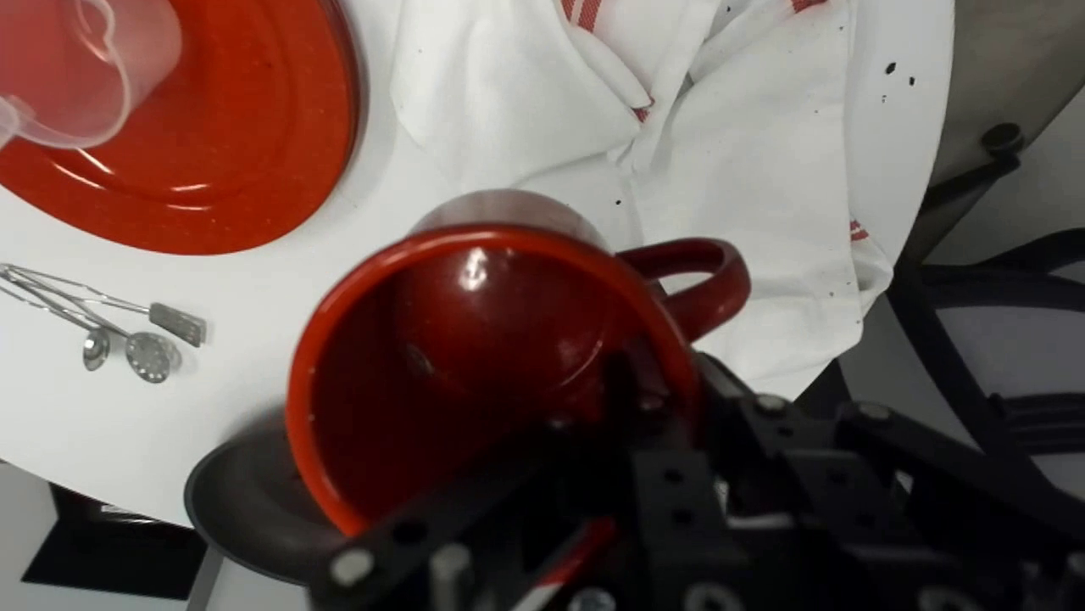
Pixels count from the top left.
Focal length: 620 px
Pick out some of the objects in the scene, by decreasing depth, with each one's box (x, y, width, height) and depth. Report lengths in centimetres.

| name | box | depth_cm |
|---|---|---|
| black chair | [887, 229, 198, 238] | 77.1 |
| black bowl | [185, 427, 161, 158] | 61.8 |
| small metal utensil | [0, 264, 207, 83] | 53.0 |
| white cloth towel | [634, 0, 257, 398] | 41.2 |
| red plate | [0, 0, 365, 255] | 40.6 |
| white cloth towel | [391, 0, 330, 191] | 37.2 |
| clear plastic cup | [0, 0, 181, 149] | 31.7 |

